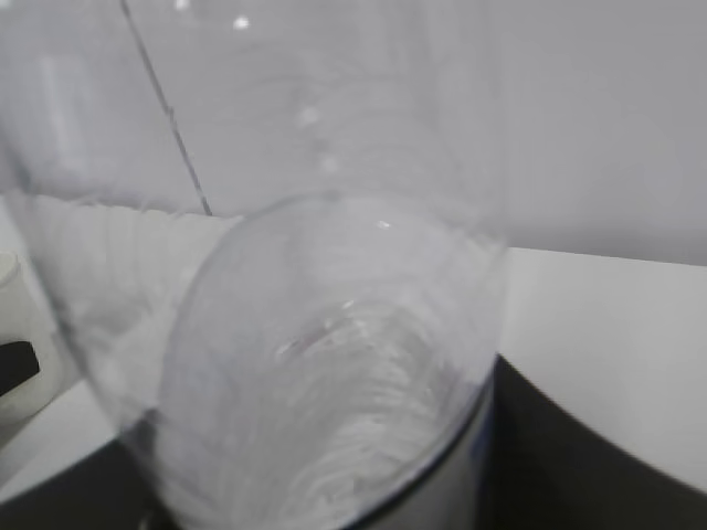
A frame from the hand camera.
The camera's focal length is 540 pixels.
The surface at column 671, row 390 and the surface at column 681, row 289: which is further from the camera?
The surface at column 681, row 289

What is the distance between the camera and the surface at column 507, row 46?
31.7 cm

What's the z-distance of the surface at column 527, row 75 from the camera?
32.1 cm

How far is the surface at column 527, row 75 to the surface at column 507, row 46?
2.1 cm

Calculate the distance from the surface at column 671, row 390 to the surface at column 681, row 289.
7.5 cm

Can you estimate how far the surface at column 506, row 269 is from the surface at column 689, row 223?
11.0 cm

